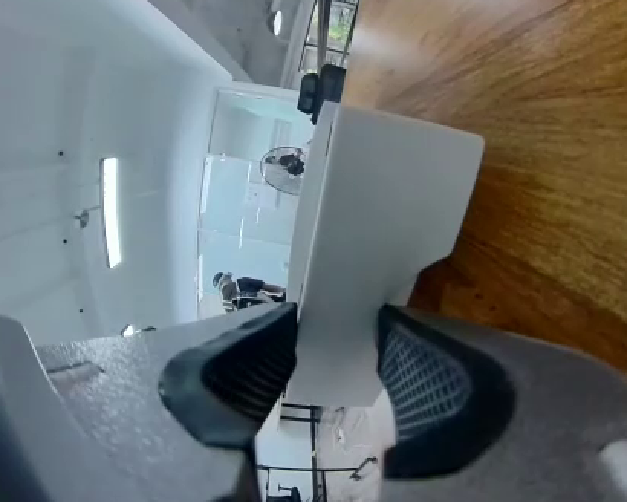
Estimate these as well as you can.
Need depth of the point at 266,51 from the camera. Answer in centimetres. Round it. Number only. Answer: 436
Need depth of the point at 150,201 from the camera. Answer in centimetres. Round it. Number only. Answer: 309
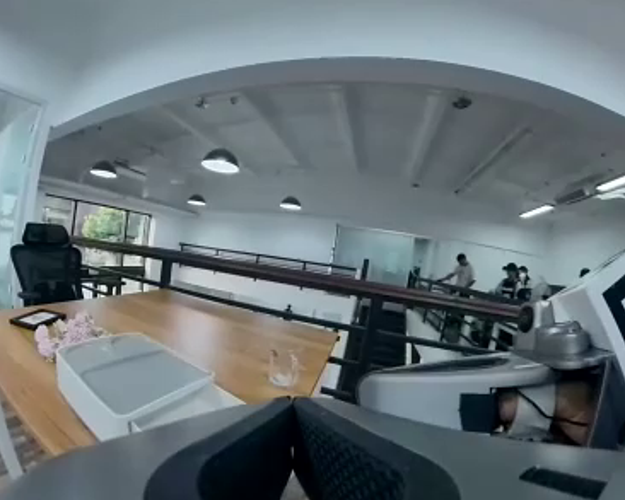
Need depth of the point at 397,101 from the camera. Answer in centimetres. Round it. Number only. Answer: 383
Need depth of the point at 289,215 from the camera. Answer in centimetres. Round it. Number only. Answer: 735
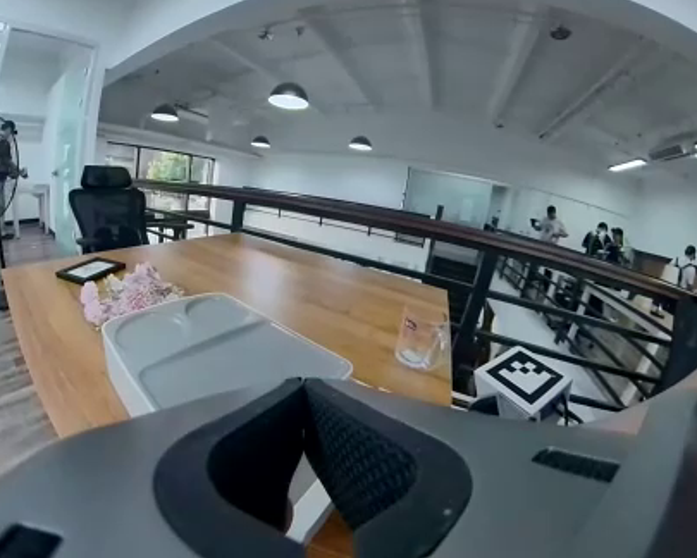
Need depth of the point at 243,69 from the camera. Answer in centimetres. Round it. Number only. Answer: 393
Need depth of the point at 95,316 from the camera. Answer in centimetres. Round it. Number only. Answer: 31
